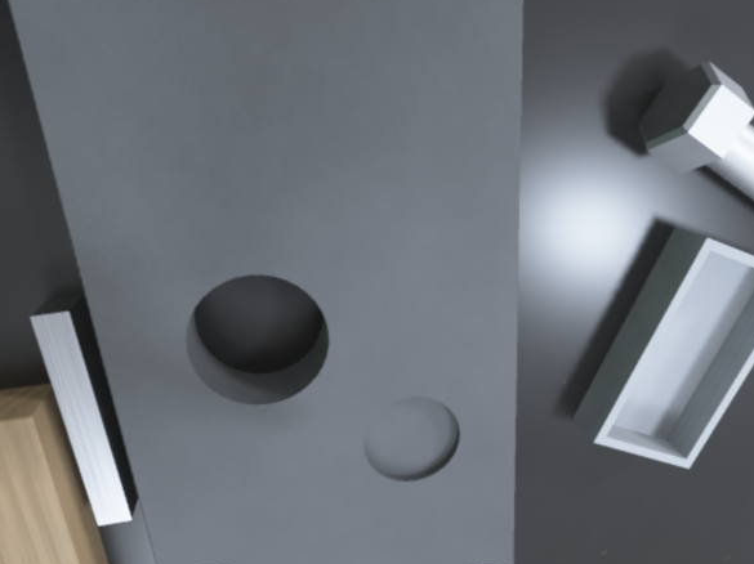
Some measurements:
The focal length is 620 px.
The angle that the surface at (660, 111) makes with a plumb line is 0°.
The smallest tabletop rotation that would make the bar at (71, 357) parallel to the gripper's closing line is 84°.
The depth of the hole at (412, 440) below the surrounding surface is 3 mm.
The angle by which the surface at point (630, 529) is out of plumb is 90°.
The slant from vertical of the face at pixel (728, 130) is 90°.
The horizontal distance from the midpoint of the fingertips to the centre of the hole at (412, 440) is 27 mm.
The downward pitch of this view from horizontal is 70°.
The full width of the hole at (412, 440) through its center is 32 mm.
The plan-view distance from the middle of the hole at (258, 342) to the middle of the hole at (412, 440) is 60 mm.
